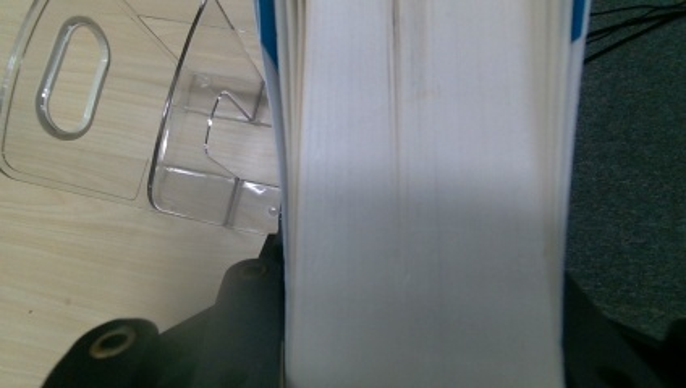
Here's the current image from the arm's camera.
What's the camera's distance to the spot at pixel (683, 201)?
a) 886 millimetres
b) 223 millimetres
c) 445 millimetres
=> a)
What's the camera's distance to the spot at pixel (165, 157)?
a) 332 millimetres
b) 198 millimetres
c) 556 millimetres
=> a)
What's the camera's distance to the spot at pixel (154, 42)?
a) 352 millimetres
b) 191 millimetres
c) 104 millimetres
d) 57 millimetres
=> a)
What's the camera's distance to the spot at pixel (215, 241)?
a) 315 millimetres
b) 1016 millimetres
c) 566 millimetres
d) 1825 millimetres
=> a)
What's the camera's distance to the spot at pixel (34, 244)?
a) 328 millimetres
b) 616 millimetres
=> a)
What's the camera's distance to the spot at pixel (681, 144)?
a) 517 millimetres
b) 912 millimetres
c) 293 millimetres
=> b)
